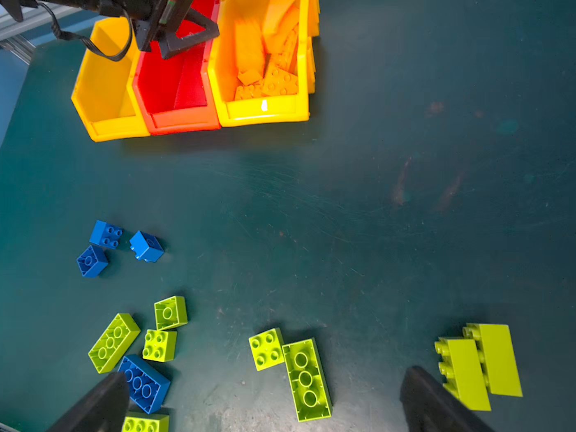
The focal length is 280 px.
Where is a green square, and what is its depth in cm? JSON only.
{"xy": [267, 341], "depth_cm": 28.9}
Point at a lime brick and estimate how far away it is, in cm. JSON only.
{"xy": [303, 363], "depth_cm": 27.8}
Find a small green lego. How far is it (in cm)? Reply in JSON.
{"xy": [122, 331], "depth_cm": 35.4}
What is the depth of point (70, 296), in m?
0.42
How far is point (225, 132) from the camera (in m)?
0.41
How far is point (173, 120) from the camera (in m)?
0.39
